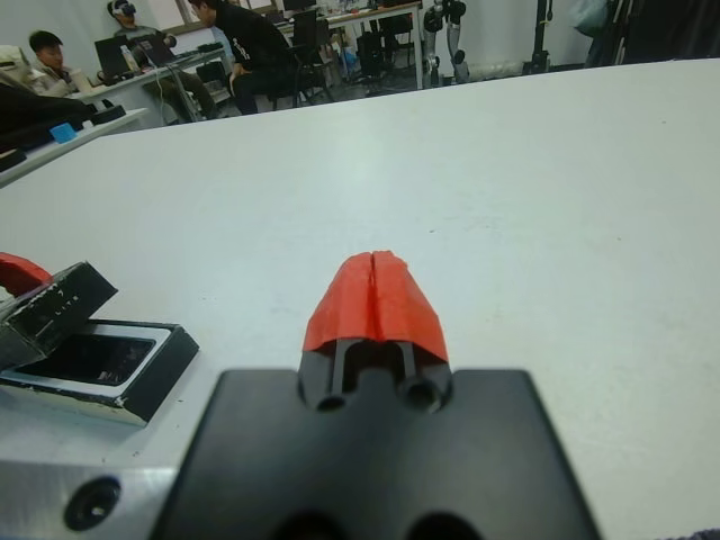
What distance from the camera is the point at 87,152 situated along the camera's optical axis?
796mm

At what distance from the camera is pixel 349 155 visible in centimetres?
42.4

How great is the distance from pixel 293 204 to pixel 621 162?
298 millimetres

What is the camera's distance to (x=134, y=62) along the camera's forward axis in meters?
2.416

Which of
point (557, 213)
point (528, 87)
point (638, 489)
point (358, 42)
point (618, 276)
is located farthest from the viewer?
point (358, 42)

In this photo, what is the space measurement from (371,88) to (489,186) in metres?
3.202

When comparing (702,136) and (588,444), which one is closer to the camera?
(588,444)

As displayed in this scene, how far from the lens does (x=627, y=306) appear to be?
168 mm

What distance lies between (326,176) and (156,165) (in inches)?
14.08

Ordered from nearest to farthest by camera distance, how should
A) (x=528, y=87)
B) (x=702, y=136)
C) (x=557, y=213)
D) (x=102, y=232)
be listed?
(x=557, y=213) < (x=702, y=136) < (x=102, y=232) < (x=528, y=87)

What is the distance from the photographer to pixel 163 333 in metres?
0.184

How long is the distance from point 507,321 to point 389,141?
1.116ft

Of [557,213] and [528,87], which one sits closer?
[557,213]

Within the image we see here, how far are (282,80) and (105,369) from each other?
7.806 feet

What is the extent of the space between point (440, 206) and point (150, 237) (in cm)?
28.8

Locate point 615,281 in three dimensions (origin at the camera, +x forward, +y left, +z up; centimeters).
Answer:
(18.3, -13.4, 0.5)

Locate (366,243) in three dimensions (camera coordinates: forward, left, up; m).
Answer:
(0.257, 0.004, 0.037)

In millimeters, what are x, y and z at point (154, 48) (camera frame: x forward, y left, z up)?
(2488, 1632, 1830)

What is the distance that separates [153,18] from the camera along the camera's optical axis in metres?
3.046

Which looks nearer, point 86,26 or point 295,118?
point 295,118

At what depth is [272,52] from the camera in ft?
6.490

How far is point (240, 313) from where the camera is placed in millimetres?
219

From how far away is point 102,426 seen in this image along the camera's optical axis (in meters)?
0.169
